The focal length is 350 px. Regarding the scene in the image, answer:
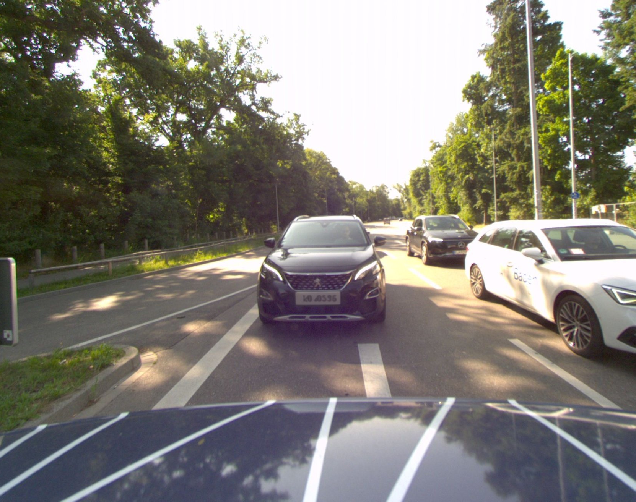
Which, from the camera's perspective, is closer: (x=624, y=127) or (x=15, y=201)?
(x=15, y=201)

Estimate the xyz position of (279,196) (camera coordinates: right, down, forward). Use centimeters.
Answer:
(-525, -777, 4849)

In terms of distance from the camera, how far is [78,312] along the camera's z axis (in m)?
7.84

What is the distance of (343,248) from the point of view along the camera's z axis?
21.5ft

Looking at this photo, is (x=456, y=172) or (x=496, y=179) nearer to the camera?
(x=496, y=179)

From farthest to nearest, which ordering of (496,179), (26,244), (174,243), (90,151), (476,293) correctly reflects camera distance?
(496,179) > (174,243) > (90,151) > (26,244) > (476,293)

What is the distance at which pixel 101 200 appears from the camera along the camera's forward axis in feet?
68.6

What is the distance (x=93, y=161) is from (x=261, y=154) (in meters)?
17.8

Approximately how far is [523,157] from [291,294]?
41086 millimetres

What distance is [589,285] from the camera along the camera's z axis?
11.8 ft

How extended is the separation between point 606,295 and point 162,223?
21.9 meters

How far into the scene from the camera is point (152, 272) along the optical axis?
12.7 metres

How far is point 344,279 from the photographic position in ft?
15.8

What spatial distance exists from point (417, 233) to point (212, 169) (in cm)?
2233

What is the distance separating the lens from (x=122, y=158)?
23.4 m

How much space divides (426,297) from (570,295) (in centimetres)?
361

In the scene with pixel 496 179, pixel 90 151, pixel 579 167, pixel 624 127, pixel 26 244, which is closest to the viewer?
pixel 26 244

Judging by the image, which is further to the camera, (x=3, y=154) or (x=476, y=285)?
(x=3, y=154)

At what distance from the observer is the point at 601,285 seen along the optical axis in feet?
11.6

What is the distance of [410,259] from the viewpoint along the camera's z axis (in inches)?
535

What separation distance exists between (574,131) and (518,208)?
1280cm

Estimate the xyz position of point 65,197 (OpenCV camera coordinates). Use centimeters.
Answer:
(-1222, -266, 1736)

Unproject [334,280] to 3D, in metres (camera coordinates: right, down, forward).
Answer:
(0.23, 0.36, 4.45)
